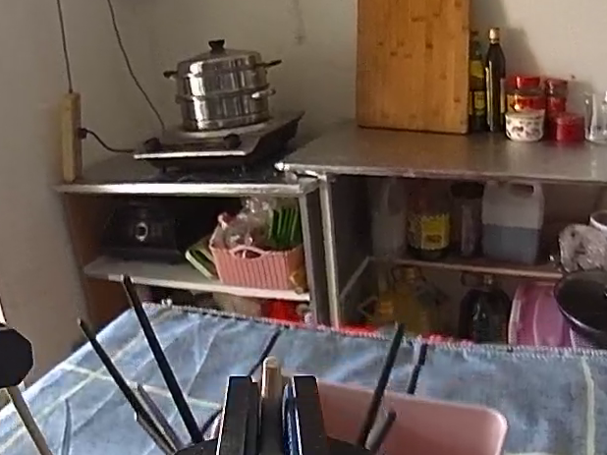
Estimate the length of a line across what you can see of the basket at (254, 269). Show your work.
Real size ≈ 21.8 cm
Edges: (216, 270), (305, 269)
Size in the image = √((305 − 216)² + (270 − 269)²) = 89 px
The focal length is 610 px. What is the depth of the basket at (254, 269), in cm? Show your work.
Depth = focal length × real size / size in the image = 610 × 21.8 / 89 = 149.4 cm
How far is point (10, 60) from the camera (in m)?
1.373
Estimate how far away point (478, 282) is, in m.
1.570
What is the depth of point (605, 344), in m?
1.119
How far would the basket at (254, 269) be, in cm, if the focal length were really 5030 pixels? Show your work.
Depth = focal length × real size / size in the image = 5030 × 21.8 / 89 = 1232.1 cm
